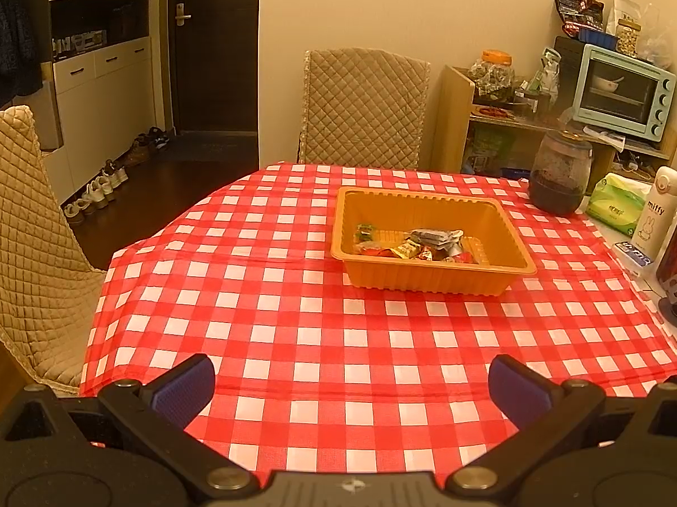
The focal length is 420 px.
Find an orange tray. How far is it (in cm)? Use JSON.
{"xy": [490, 233], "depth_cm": 65.8}
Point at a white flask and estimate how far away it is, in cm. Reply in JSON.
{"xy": [659, 210], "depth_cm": 63.4}
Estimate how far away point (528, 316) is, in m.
0.539
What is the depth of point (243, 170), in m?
2.723
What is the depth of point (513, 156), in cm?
165.9
